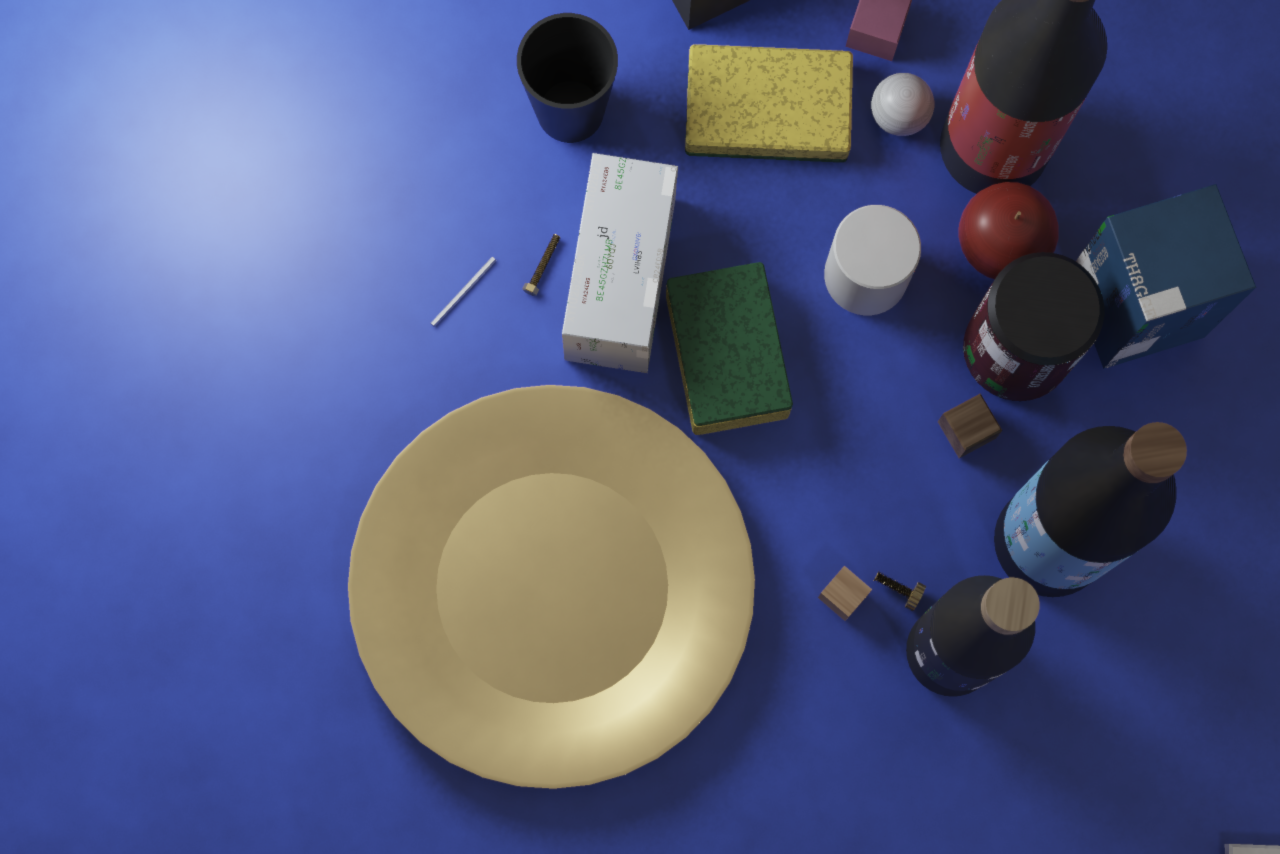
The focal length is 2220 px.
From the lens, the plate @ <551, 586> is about 1.46 m away.
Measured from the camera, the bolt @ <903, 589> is 1.46 m away.
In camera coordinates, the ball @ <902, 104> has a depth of 1.50 m.
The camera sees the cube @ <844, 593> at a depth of 1.45 m.
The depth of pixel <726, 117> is 1.51 m.
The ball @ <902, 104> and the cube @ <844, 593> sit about 0.33 m from each other.
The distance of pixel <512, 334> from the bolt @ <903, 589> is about 0.31 m.
